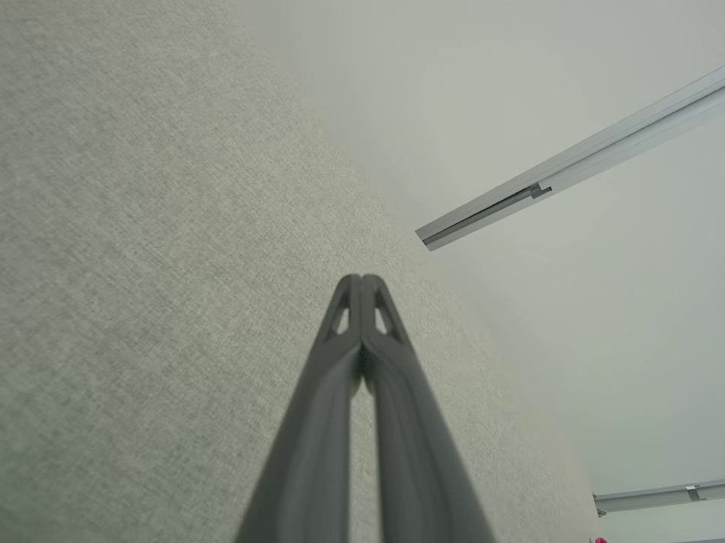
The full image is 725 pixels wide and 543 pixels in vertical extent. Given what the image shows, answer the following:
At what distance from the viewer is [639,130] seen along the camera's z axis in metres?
0.57

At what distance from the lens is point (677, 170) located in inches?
23.27

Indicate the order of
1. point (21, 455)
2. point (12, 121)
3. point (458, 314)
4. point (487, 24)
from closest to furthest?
point (21, 455) < point (12, 121) < point (458, 314) < point (487, 24)

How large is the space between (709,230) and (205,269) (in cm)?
84.1

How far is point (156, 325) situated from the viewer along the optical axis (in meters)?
0.15

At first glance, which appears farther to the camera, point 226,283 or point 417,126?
point 417,126

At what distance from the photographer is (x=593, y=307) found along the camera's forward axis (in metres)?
0.77

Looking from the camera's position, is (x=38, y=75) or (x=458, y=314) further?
(x=458, y=314)

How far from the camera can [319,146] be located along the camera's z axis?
326 mm

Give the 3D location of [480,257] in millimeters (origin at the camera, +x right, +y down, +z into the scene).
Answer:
(252, -31, 772)

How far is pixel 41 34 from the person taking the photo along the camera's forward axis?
0.535 feet

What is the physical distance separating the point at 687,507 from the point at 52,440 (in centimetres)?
146.4

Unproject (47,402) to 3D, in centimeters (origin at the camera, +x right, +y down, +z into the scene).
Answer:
(-10.0, 4.2, 11.8)

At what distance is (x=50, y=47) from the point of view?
0.538 ft

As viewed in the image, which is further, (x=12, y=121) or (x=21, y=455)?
(x=12, y=121)

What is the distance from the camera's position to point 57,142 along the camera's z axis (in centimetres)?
15.1

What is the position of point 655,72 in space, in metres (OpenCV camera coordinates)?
(0.443, -0.300, 0.516)

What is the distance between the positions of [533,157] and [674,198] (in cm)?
26.2

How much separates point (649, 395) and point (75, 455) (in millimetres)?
1111

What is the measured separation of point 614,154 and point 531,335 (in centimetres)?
42.8

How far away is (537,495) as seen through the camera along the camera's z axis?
0.36m

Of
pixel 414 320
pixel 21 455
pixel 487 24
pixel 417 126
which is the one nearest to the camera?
pixel 21 455

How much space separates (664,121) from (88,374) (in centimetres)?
77.7
